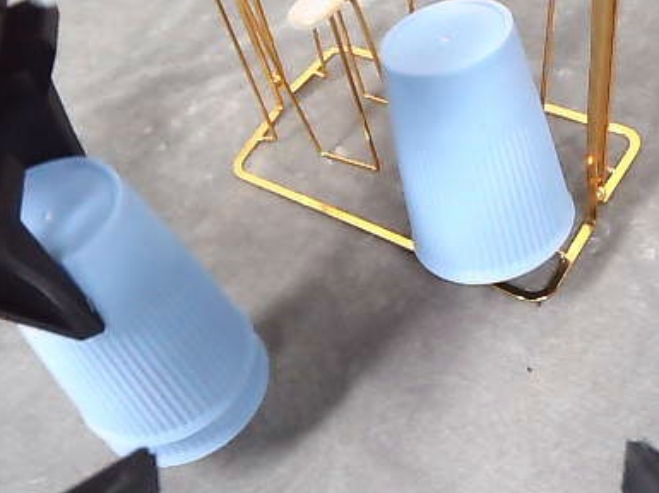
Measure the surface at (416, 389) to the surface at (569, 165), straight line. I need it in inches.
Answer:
6.5 in
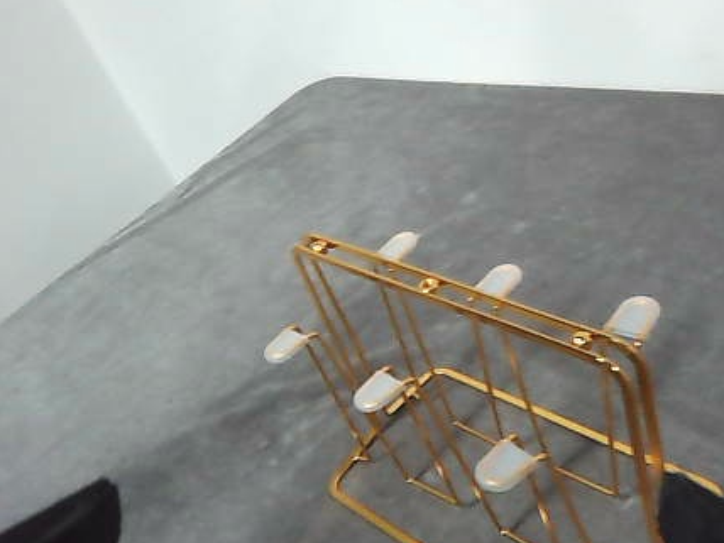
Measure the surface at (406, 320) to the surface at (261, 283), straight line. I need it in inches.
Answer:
7.4 in
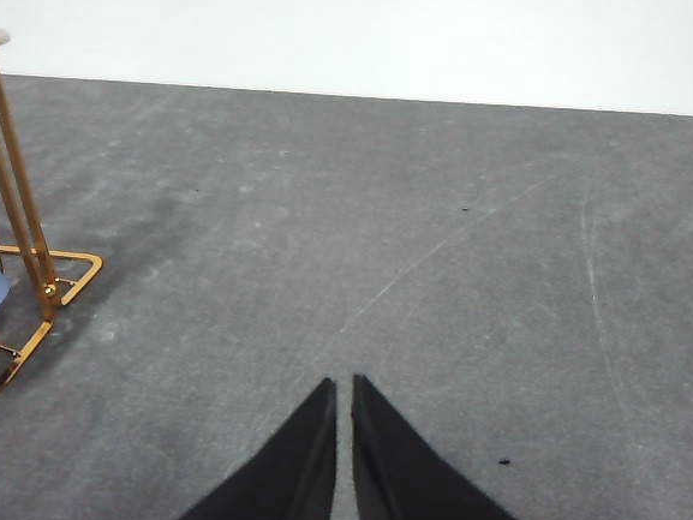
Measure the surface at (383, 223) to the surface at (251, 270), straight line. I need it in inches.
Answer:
4.6 in
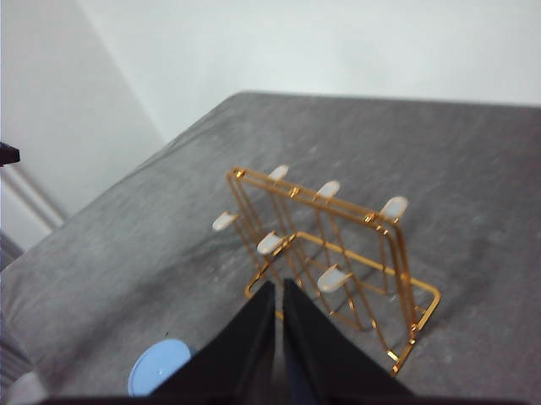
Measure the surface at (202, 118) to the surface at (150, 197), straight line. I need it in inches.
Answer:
12.9 in
